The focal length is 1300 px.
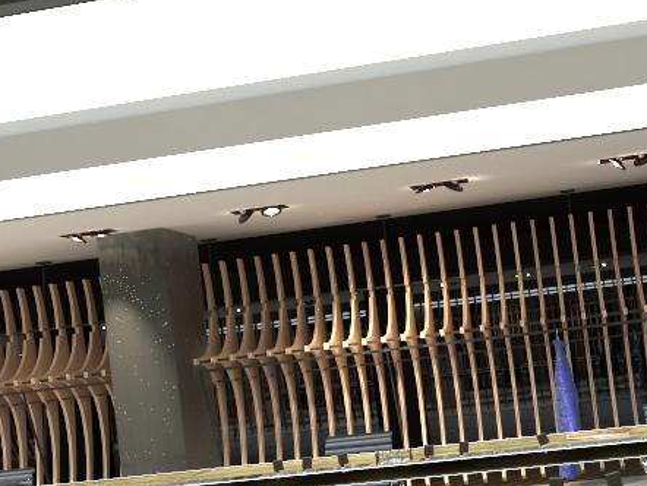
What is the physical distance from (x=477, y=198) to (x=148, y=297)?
10.8 feet

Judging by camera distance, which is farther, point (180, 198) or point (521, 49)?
point (180, 198)

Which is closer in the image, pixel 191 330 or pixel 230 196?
pixel 230 196

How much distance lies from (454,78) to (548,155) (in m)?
3.83

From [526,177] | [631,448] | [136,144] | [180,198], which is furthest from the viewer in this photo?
[526,177]

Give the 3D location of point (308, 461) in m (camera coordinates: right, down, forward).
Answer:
(-0.09, 1.27, 7.49)

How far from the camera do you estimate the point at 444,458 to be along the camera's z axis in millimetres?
7350

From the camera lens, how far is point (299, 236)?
50.7ft

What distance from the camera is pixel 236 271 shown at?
774 inches

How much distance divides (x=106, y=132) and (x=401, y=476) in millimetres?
2594

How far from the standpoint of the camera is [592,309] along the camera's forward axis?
19.1m

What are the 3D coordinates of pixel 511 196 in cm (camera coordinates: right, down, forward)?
(184, -45, 1274)

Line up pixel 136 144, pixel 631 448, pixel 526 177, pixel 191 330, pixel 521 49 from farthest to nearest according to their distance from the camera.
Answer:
pixel 191 330 → pixel 526 177 → pixel 631 448 → pixel 136 144 → pixel 521 49

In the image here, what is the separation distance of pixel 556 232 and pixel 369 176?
362 inches

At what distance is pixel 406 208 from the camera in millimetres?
12689

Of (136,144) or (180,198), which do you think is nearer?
(136,144)

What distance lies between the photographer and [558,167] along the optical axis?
35.9ft

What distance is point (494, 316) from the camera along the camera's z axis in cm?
1932

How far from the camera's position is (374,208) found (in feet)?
40.6

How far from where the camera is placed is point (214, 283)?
779 inches

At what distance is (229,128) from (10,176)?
122 cm

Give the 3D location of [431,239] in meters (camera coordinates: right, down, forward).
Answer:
(1.49, -0.05, 17.97)

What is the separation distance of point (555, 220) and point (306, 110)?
11094mm
